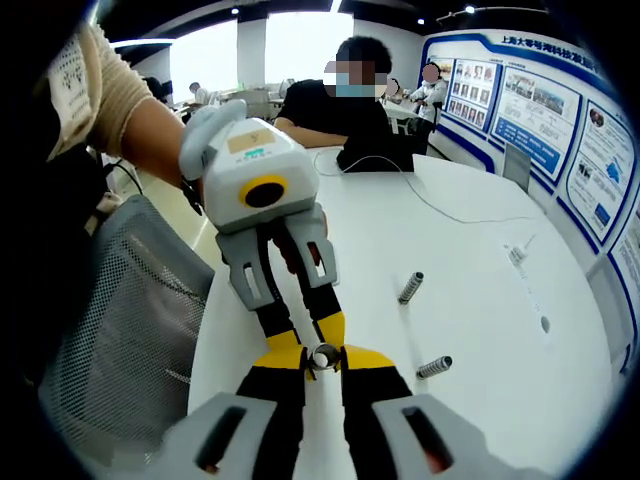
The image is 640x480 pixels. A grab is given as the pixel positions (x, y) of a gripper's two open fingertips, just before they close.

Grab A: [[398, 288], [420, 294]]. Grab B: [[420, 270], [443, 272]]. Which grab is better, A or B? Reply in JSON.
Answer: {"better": "A", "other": "misses"}

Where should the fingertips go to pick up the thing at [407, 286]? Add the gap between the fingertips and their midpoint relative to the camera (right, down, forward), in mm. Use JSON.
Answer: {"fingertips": [[407, 271], [413, 310]], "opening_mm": 58, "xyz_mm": [108, 53, 244]}

